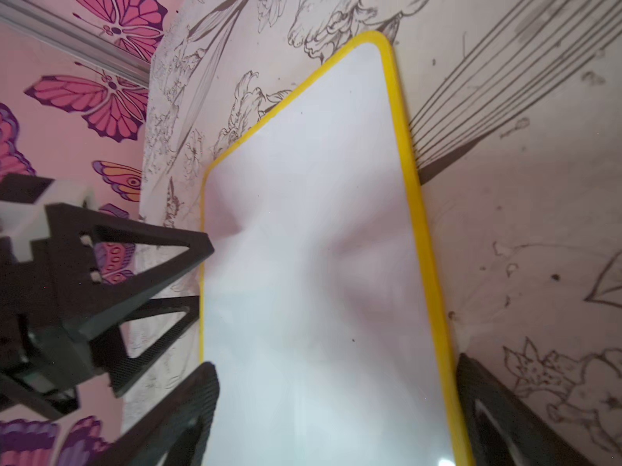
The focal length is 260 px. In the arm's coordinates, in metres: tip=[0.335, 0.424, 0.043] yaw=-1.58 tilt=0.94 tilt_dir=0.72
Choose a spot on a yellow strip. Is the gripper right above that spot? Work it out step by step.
Yellow strip: pixel (368, 37)
Where the gripper would land: (384, 359)
Error right in the image ≈ -0.004 m
Error up in the image ≈ 0.157 m
Image right, in the arm's axes = (cos(yaw), sin(yaw)) = (cos(-1.58), sin(-1.58)) = (-0.009, -1.000)
Image up, in the arm's axes = (-sin(yaw), cos(yaw)) = (1.000, -0.009)
Move = error right * image right + error up * image up = -0.004 * (-0.009, -1.000) + 0.157 * (1.000, -0.009) = (0.157, 0.003) m
Target = tip + move = (0.335, 0.424) + (0.157, 0.003) = (0.492, 0.427) m
Distance to move = sqrt(0.157^2 + 0.003^2) = 0.157 m
Lined up (within 0.02 m)? 0.157 >= 0.02, so no
